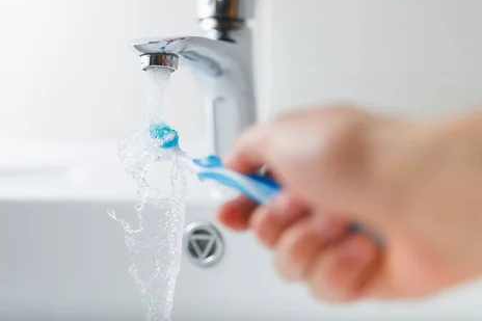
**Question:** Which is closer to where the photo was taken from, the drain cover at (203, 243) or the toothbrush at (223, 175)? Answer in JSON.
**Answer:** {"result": "toothbrush"}

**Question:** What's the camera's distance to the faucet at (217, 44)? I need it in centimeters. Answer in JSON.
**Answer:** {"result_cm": 69}

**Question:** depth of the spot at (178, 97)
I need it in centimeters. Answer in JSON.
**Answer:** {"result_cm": 88}

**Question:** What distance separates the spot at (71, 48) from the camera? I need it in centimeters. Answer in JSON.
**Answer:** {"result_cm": 91}

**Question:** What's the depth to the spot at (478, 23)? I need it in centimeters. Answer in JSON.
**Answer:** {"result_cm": 81}

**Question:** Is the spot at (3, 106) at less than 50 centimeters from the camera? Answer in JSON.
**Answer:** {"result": false}

